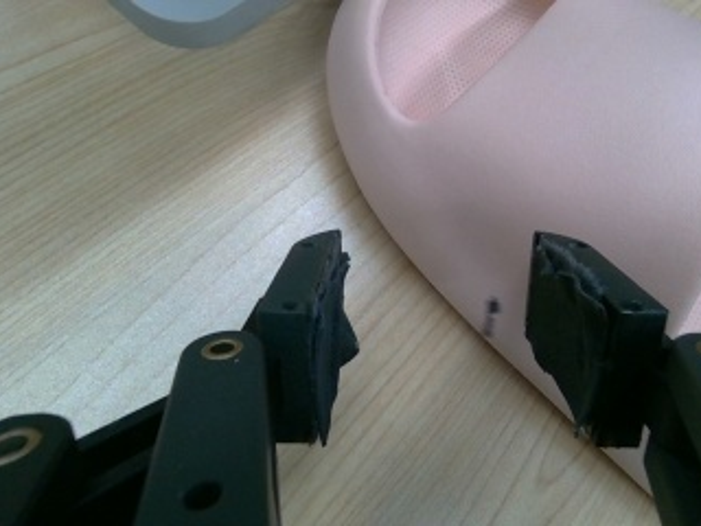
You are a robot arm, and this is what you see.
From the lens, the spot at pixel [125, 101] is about 16 cm away.
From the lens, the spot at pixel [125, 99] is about 16 cm away.
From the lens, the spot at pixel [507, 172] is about 12 cm away.
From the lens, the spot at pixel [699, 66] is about 11 cm away.
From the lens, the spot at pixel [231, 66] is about 17 cm away.
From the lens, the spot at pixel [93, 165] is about 16 cm away.
